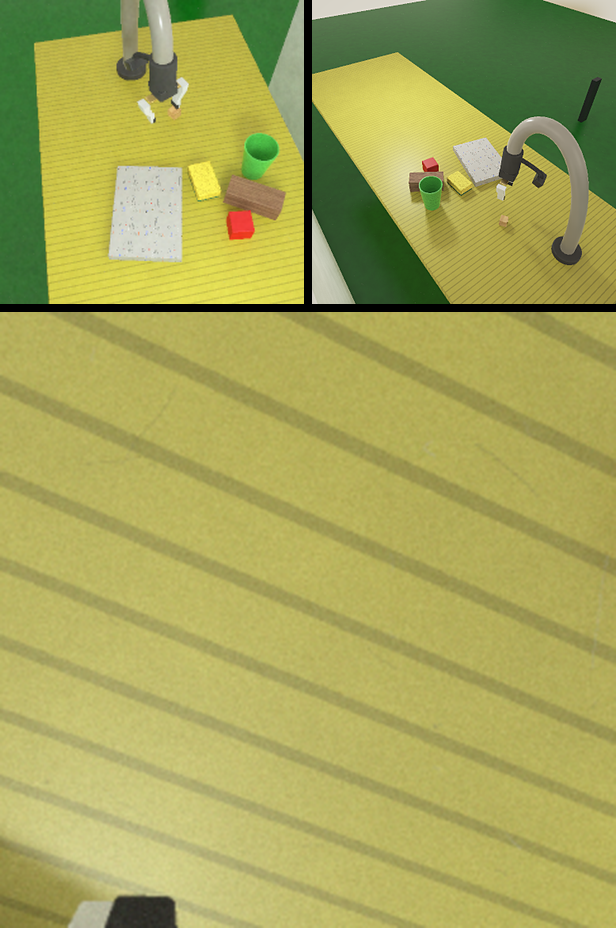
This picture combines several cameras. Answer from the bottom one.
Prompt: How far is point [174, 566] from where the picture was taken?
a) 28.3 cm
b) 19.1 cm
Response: b

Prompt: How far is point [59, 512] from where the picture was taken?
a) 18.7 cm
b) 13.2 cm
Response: a

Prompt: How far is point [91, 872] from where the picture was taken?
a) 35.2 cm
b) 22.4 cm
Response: b

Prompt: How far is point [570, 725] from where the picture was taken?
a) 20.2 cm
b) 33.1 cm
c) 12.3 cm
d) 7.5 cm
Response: a

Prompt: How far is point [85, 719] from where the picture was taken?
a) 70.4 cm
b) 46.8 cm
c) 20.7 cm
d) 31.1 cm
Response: c

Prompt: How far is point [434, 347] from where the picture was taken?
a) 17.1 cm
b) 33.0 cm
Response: a

